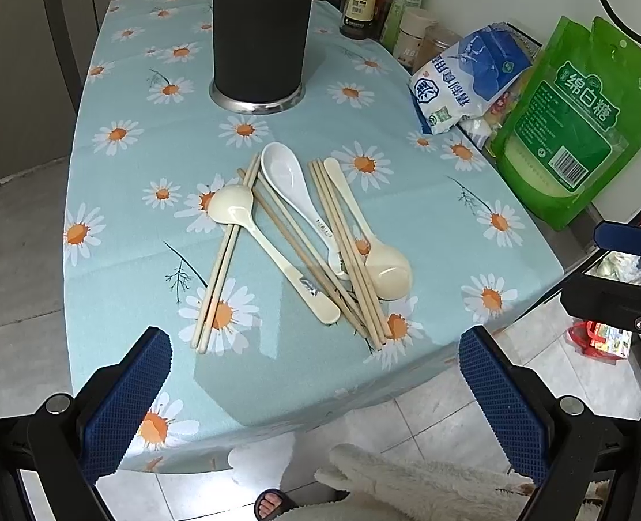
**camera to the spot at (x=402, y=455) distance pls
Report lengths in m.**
1.006 metres.

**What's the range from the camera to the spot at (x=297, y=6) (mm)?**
287 millimetres.

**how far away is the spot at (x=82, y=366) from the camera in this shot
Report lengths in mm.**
215 millimetres.

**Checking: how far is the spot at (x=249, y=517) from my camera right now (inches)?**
33.5 inches.

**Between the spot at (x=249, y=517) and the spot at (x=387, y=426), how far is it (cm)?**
52.6 centimetres.

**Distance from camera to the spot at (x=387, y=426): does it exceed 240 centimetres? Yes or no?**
No.

